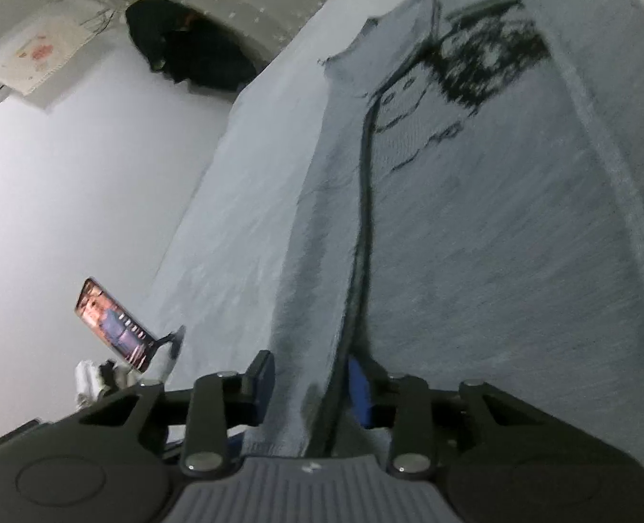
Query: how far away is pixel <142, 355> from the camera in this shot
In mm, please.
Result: 436 mm
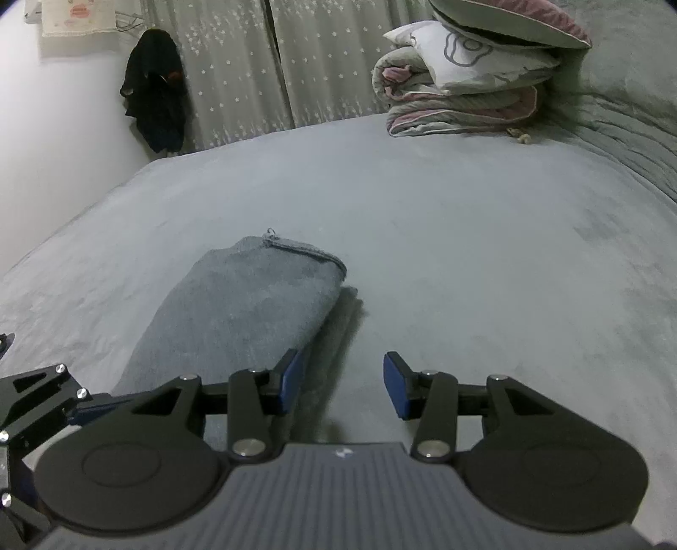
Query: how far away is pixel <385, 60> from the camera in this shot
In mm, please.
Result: 740 mm
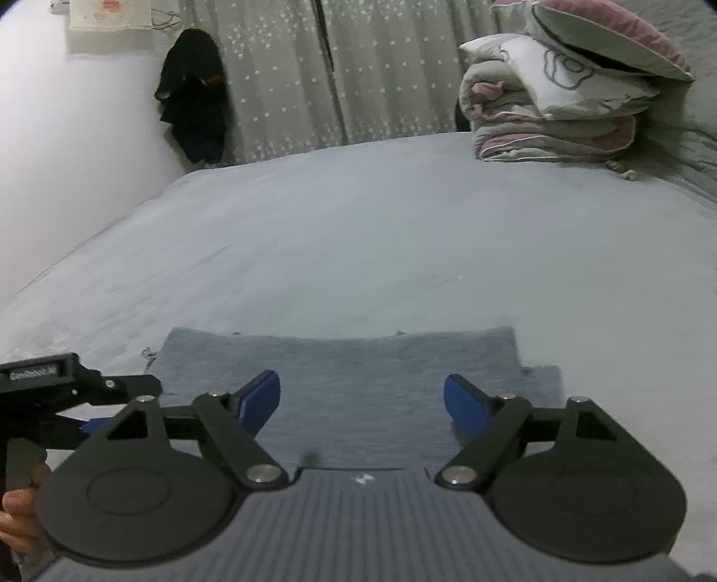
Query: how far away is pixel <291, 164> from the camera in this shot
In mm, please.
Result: 1145 mm
